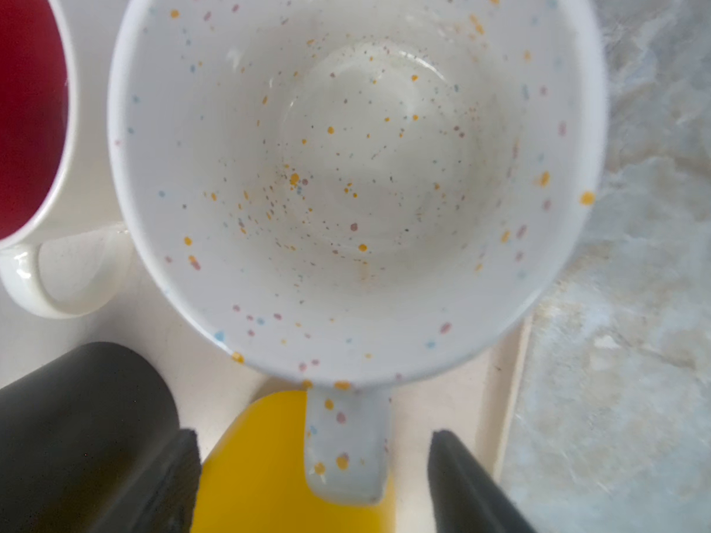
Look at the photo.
Does the extended centerline of the gripper come within 2 cm of the speckled cup located at (356, 132)? Reply YES or NO.
NO
